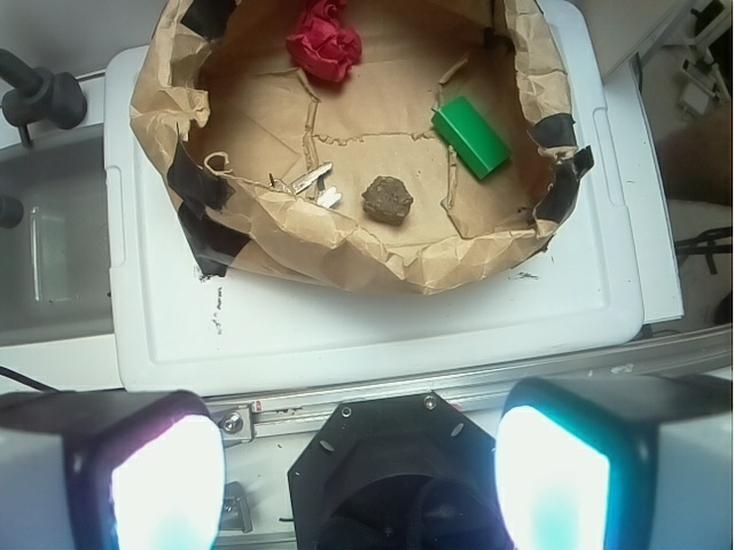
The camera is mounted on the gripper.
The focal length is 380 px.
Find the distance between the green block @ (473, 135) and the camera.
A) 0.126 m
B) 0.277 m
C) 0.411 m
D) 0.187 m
B) 0.277 m

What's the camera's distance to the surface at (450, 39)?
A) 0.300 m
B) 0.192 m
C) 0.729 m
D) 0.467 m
A) 0.300 m

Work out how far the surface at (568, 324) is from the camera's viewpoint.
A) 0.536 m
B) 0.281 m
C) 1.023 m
B) 0.281 m

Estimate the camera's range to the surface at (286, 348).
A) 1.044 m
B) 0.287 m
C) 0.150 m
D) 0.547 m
B) 0.287 m

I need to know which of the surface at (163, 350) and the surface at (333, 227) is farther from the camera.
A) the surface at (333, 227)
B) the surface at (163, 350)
B) the surface at (163, 350)

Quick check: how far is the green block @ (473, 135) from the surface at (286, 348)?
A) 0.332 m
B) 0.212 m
B) 0.212 m

